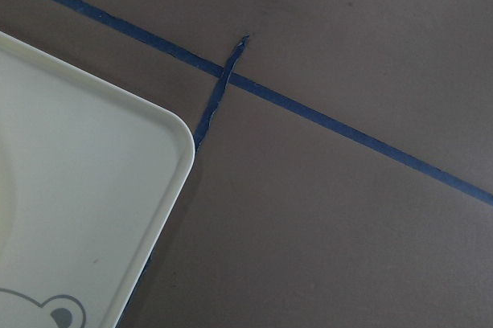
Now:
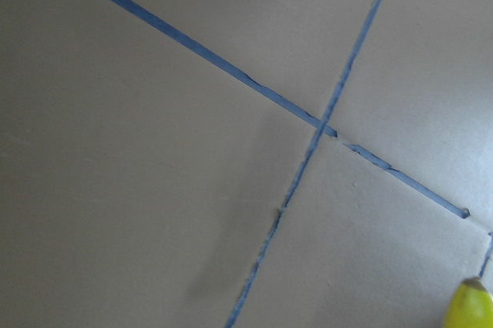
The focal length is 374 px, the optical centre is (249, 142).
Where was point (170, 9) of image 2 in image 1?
[424, 147]
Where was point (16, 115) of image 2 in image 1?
[306, 273]
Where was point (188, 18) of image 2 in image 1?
[441, 153]
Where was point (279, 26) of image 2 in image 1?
out of view
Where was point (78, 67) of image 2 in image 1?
[352, 220]
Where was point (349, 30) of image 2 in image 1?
out of view
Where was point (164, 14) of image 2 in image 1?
[419, 153]
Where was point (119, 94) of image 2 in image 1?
[387, 239]
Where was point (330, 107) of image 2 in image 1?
out of view
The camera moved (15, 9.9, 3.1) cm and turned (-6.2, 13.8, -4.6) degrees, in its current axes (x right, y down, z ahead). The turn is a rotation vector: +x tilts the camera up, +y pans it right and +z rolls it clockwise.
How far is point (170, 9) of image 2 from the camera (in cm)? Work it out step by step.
Match in image 1: (424, 147)
Lens distortion: small
Without the rotation = (424, 147) rotated by (6.2, -13.8, 4.6) degrees = (325, 117)
Parallax in x = 325 - 170 = 155 px
Pixels from centre = 325 - 249 = 76 px
Depth = (focal length × move right - pixels from centre × move ahead) / parallax = (374 × 15 - 76 × 3.1) / 155 = (5610 - 235.6) / 155 = 5374.4 / 155 = 34.7 cm
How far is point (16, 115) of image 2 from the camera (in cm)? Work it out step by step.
Match in image 1: (306, 273)
Lens distortion: small
Without the rotation = (306, 273) rotated by (6.2, -13.8, 4.6) degrees = (206, 229)
Parallax in x = 206 - 16 = 190 px
Pixels from centre = 206 - 249 = -43 px
Depth = (focal length × move right - pixels from centre × move ahead) / parallax = (374 × 15 - (-43) × 3.1) / 190 = (5610 - (-133.3)) / 190 = 5743.3 / 190 = 30.2 cm
